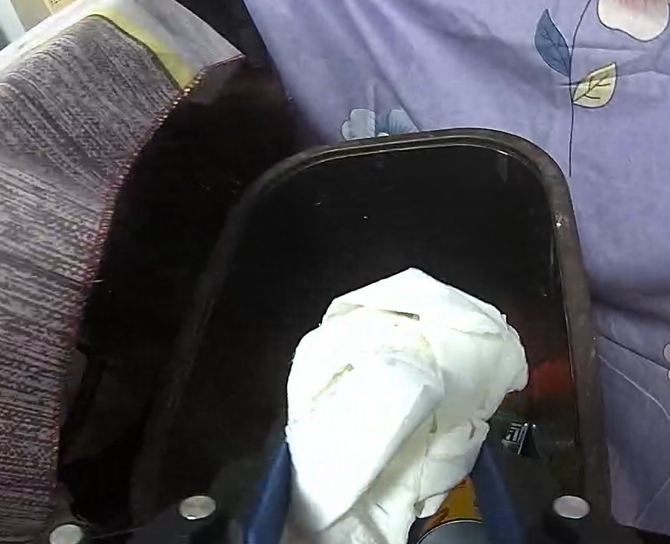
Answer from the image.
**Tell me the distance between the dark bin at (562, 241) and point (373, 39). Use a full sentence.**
The straight-line distance between the dark bin at (562, 241) and point (373, 39) is 31.6 centimeters.

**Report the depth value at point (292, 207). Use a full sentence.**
In camera coordinates, point (292, 207) has a depth of 33.3 centimeters.

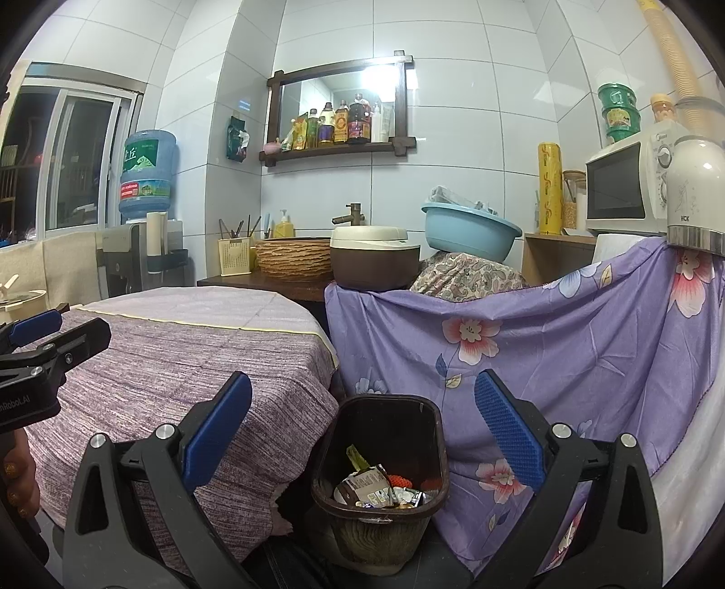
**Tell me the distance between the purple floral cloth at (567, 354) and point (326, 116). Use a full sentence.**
The straight-line distance between the purple floral cloth at (567, 354) and point (326, 116) is 128.1 centimeters.

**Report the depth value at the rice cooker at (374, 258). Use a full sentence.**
In camera coordinates, the rice cooker at (374, 258) has a depth of 76.3 centimeters.

